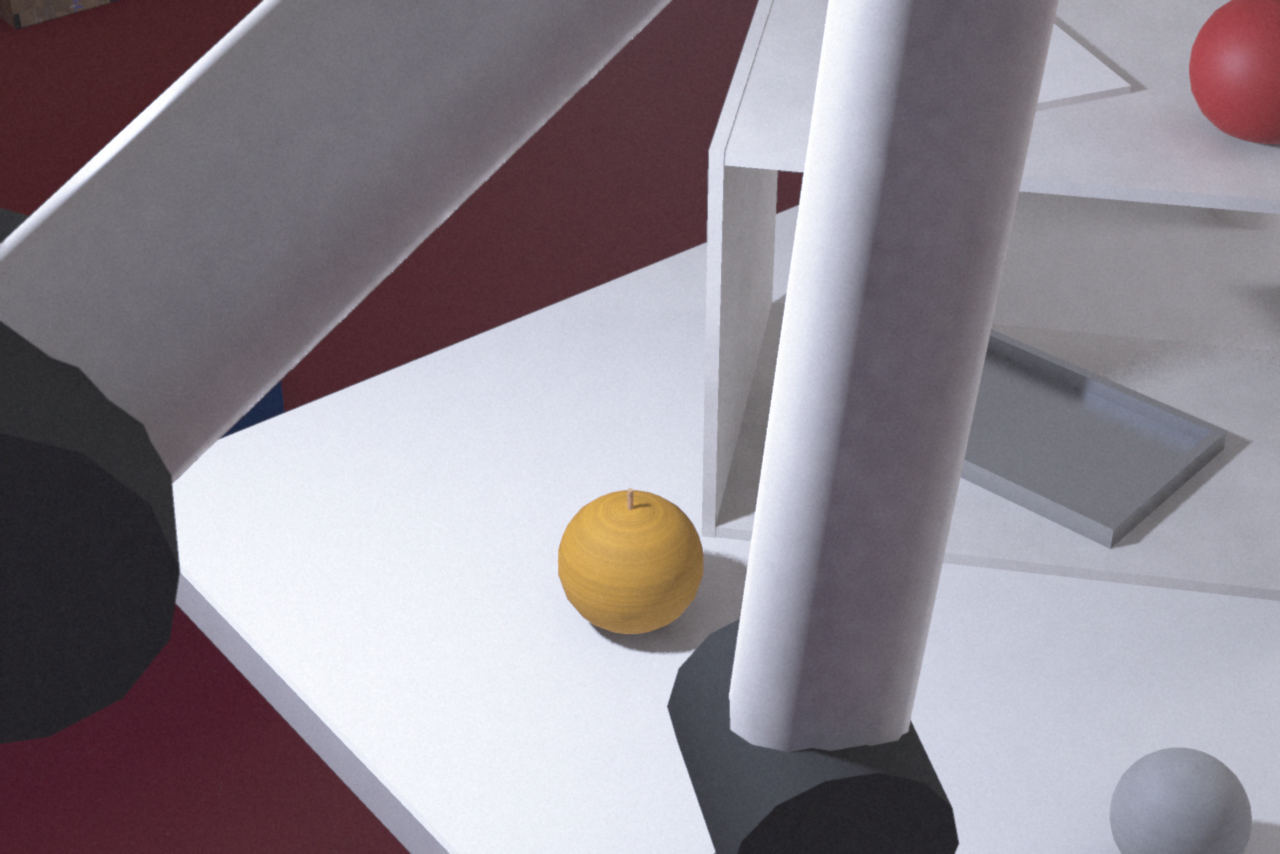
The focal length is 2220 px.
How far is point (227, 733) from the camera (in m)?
2.29
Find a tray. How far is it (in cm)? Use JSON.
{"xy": [1078, 443], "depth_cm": 110.5}
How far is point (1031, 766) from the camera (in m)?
0.93
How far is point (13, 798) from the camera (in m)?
2.21
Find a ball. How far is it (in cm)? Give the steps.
Position in the image: (1180, 806)
Edges: (1111, 800), (1248, 800)
Apparent size = 1248 − 1111 = 137 px
Physical size ≈ 5.2 cm
Distance from the camera = focal length × physical size / apparent size = 2220 × 5.2 / 137 = 84.3 cm
